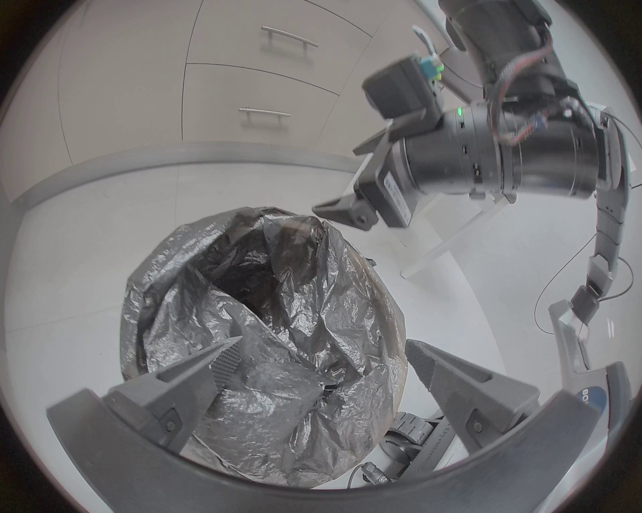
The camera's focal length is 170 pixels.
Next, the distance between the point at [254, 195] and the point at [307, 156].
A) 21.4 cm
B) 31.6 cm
B)

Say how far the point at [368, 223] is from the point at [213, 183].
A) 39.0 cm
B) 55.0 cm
B)

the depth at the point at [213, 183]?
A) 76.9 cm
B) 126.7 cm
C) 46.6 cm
C)

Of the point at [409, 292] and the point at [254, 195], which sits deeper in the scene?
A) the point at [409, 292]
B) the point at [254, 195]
A)

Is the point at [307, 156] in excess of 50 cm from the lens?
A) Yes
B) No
A)

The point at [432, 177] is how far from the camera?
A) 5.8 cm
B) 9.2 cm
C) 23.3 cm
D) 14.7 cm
B)

